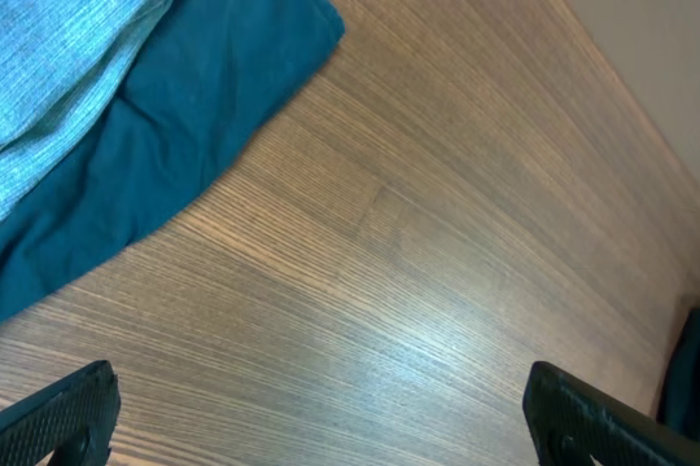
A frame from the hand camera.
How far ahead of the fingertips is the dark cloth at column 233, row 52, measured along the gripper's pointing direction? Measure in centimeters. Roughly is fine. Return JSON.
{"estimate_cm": 20}

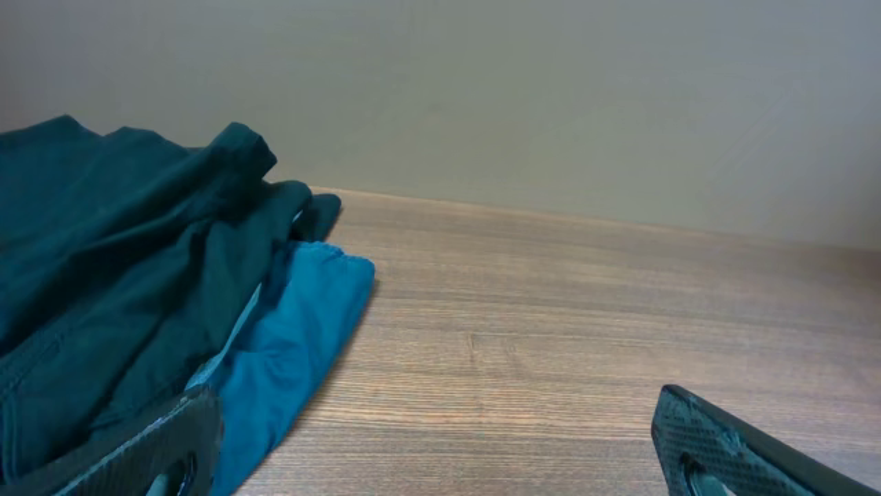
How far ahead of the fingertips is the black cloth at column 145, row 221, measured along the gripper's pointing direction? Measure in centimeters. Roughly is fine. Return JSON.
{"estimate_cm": 23}

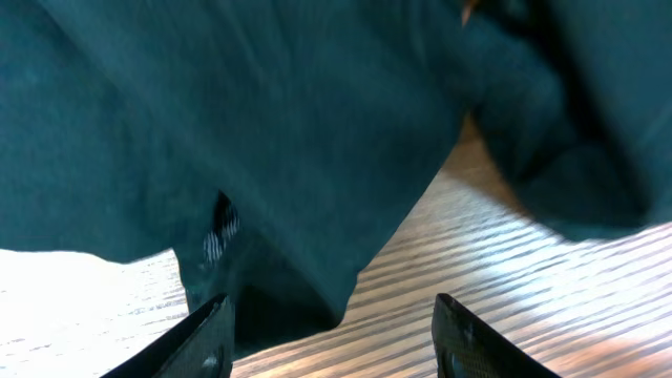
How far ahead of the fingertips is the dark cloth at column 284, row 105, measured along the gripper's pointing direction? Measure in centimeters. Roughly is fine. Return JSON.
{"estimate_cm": 8}

